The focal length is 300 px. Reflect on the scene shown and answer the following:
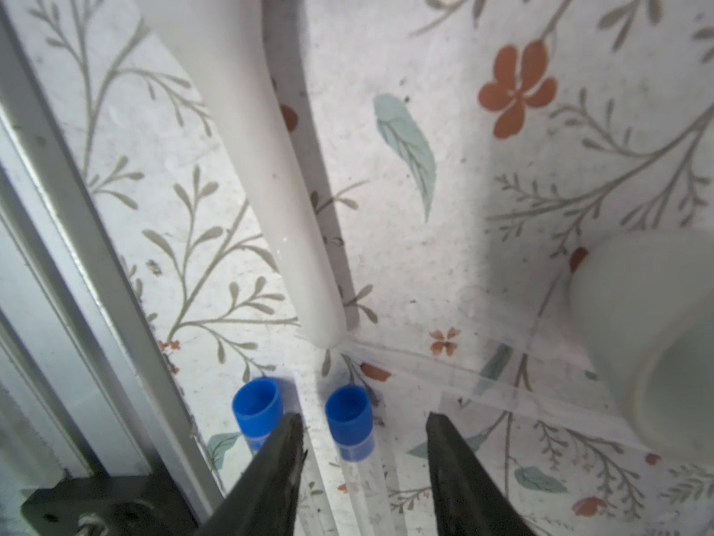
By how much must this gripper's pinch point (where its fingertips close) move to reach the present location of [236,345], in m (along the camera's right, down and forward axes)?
(-0.043, -0.023, 0.010)

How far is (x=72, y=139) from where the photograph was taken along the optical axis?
0.08 metres

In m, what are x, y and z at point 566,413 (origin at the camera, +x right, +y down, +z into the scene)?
(0.075, 0.048, 0.105)

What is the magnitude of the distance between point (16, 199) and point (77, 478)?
0.12m

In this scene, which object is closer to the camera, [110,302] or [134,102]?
[134,102]

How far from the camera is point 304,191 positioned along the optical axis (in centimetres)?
7.4

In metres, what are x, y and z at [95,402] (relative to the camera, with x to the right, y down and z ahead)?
(-0.103, 0.049, 0.122)

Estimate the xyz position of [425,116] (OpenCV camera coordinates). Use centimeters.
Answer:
(1.7, -3.5, 7.3)

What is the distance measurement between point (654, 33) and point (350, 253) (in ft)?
0.28

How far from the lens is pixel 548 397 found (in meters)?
0.10

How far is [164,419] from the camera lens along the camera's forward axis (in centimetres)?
12.4

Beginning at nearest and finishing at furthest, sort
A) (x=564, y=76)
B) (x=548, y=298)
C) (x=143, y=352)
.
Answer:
(x=564, y=76), (x=548, y=298), (x=143, y=352)

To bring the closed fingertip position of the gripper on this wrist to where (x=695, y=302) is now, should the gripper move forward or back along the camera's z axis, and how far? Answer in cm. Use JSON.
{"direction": "back", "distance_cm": 4.7}

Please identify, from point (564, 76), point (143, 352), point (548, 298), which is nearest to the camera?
point (564, 76)

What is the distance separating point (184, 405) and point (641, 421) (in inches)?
5.61

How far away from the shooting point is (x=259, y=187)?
69mm

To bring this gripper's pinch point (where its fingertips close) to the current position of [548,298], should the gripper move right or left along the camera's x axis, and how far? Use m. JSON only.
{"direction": "right", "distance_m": 0.056}

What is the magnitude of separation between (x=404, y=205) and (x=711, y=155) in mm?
76

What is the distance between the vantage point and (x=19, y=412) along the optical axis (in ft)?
0.42

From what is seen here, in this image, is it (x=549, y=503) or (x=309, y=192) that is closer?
(x=309, y=192)

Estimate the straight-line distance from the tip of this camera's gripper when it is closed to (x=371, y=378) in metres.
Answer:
0.02

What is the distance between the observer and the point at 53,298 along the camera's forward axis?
105 millimetres

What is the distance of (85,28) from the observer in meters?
0.07

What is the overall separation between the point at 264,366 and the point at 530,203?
98 millimetres

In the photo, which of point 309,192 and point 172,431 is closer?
point 309,192

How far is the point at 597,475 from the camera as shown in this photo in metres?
0.12
